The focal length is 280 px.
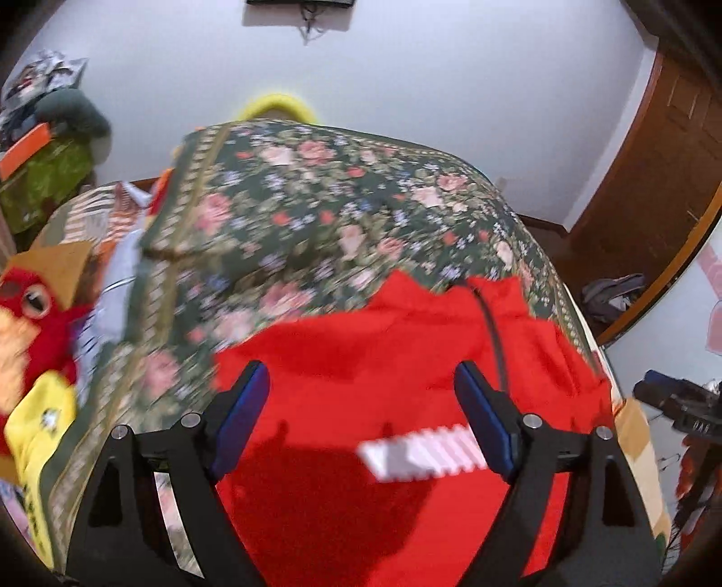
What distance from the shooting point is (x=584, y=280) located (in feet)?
4.80

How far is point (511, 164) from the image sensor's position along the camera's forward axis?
1.33 m

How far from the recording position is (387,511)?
0.16 metres

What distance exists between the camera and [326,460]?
0.649ft

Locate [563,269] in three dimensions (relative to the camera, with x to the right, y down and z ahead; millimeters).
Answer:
(1329, -143, 1469)

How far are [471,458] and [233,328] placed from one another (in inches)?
11.86

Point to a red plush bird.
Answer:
(31, 312)

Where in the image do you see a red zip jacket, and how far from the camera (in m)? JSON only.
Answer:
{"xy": [361, 397], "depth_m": 0.248}

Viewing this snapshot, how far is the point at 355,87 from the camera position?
930 mm

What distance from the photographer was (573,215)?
164.7 cm

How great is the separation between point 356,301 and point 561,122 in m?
1.72

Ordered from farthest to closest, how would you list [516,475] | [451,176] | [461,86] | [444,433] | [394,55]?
[461,86]
[394,55]
[451,176]
[444,433]
[516,475]

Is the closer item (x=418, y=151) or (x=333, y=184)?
(x=333, y=184)

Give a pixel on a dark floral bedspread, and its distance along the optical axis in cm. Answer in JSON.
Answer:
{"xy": [316, 216], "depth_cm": 35.7}

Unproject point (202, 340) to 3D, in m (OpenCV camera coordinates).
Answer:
(-0.201, 0.062, 0.304)

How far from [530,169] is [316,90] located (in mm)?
1321

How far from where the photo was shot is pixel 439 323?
281mm

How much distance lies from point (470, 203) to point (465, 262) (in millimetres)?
134

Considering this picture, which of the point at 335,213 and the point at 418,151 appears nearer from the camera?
the point at 335,213

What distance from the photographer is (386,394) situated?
0.25 meters

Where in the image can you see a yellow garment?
(36,419)
